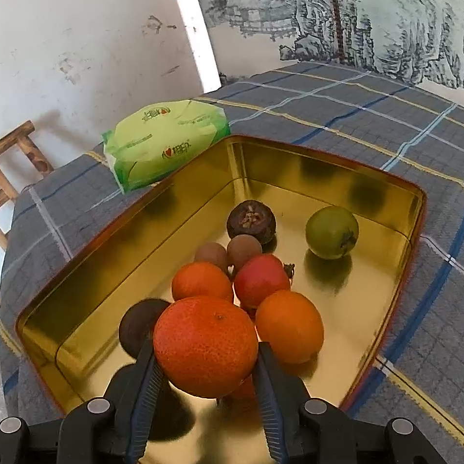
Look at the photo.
Input: Give me the direct distance from the dark fruit at pixel (251, 217) to the green fruit at pixel (332, 228).
Options: 5.9 centimetres | 3.8 centimetres
Output: 5.9 centimetres
Input: Exceeds 2 centimetres in width: the orange at pixel (205, 340)?
Options: Yes | No
Output: Yes
Input: The dark fruit at pixel (251, 217) — depth?
Options: 21.1 centimetres | 44.1 centimetres | 4.8 centimetres | 10.1 centimetres
Output: 21.1 centimetres
Input: Out of the green fruit at pixel (332, 228) and the orange at pixel (205, 340), which is closer in?
Options: the green fruit | the orange
Output: the orange
